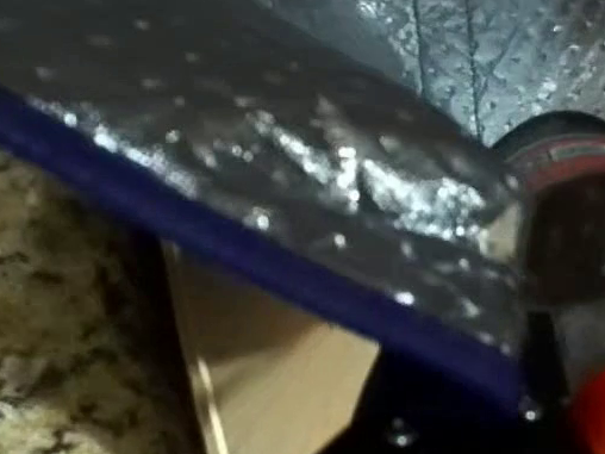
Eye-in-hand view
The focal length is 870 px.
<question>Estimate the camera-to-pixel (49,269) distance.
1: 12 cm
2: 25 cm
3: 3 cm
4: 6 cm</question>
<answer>2</answer>
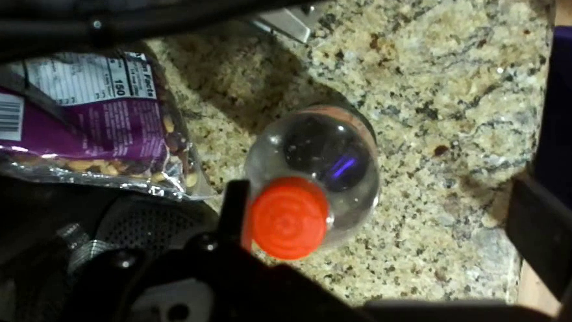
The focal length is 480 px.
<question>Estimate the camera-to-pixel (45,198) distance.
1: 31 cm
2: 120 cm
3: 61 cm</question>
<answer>1</answer>
